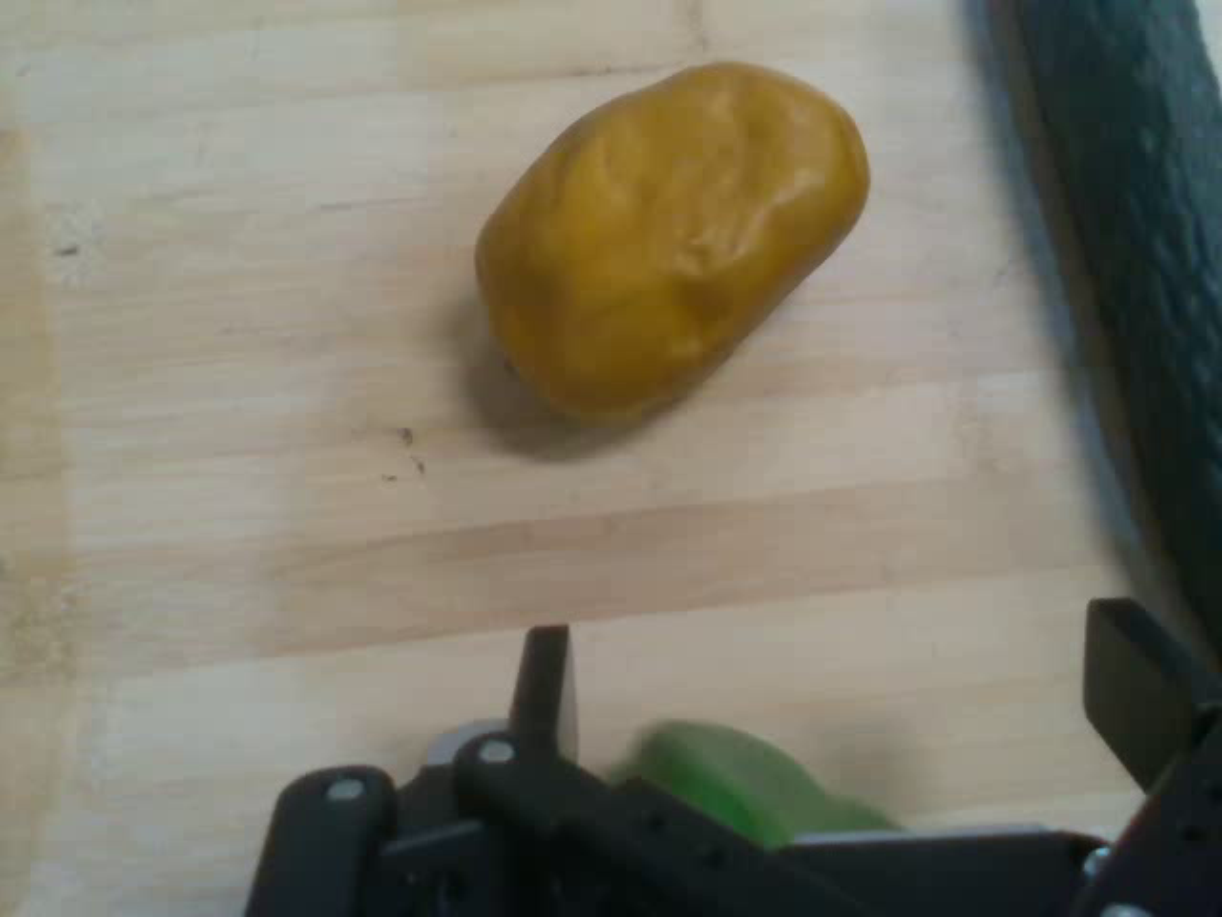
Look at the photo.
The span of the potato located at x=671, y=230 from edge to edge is 2.3in.
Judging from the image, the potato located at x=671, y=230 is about 3.4in long.
